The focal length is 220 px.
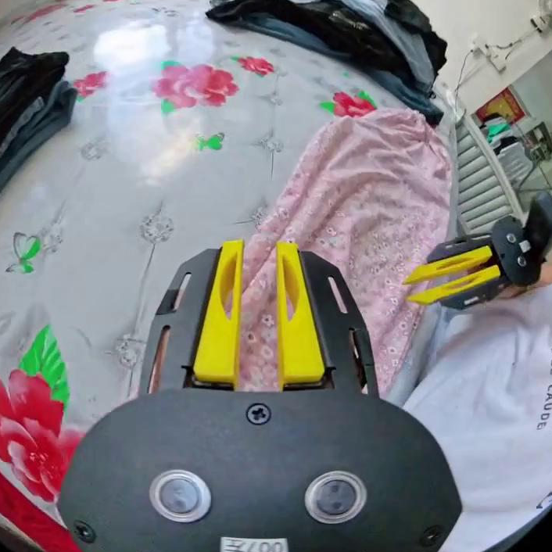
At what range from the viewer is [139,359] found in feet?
0.571

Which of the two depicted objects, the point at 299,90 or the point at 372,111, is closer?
the point at 299,90

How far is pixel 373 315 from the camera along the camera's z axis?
265 millimetres

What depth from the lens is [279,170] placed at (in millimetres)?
267

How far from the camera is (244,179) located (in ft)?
0.804

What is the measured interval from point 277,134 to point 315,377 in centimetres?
32.1

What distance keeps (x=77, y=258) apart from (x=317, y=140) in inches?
13.83

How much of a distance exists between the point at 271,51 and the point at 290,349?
60.0 centimetres

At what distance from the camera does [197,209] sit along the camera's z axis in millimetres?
217

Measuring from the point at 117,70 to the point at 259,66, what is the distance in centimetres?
27.5

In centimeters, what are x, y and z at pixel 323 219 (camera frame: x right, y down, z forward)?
(5.9, -6.9, 26.4)

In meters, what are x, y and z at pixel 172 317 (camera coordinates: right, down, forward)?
(-0.039, 0.016, 0.078)

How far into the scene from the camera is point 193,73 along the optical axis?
9.91 inches

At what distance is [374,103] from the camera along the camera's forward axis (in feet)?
1.423

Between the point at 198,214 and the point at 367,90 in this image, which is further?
the point at 367,90

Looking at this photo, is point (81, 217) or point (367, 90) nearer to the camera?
point (81, 217)

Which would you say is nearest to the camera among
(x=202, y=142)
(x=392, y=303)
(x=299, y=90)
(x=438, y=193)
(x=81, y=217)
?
(x=81, y=217)

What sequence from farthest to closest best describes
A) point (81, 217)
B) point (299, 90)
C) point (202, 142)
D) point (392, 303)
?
point (299, 90), point (392, 303), point (202, 142), point (81, 217)

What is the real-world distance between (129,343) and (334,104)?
1.705ft

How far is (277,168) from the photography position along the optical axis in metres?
0.267

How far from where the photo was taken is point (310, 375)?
0.220 feet

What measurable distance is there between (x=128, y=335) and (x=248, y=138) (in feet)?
0.906

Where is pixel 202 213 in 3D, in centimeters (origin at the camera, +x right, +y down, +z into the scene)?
(-7.8, -6.5, 21.8)
